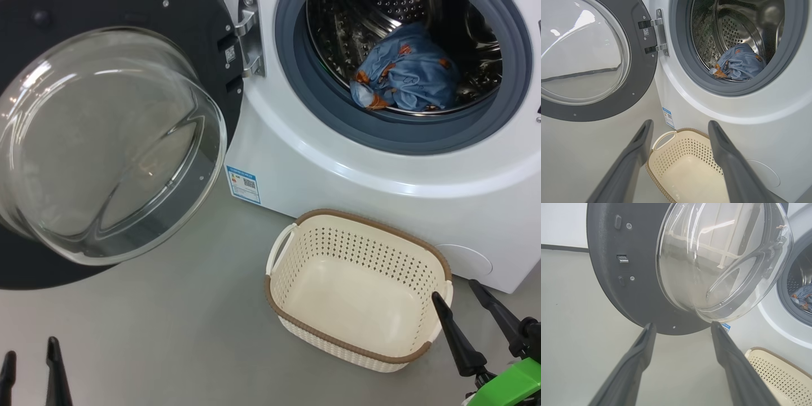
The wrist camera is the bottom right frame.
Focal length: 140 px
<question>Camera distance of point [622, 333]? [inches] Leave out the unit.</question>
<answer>24.8</answer>
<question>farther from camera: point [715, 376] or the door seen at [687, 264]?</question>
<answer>point [715, 376]</answer>
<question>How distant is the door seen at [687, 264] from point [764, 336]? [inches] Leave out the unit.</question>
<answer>19.1</answer>
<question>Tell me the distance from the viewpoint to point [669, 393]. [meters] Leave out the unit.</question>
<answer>0.462</answer>
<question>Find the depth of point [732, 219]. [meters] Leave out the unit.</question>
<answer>0.187</answer>
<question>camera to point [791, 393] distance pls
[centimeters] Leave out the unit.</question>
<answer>47.9</answer>
